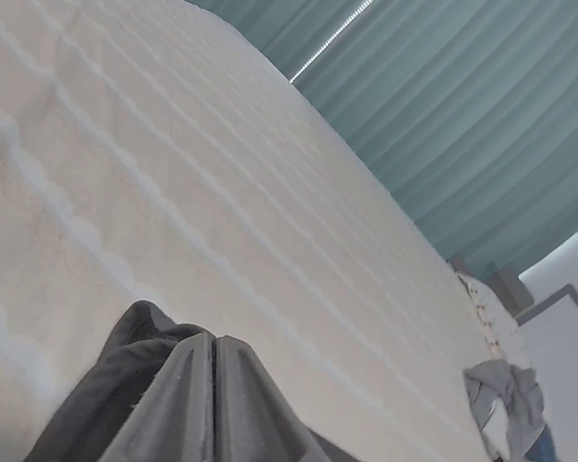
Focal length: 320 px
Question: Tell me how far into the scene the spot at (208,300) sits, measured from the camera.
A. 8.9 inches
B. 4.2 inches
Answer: A

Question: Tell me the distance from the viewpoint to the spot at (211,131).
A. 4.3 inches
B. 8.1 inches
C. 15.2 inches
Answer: C

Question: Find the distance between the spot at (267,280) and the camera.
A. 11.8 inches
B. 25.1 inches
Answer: A

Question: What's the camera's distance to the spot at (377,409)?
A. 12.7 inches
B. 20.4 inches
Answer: A

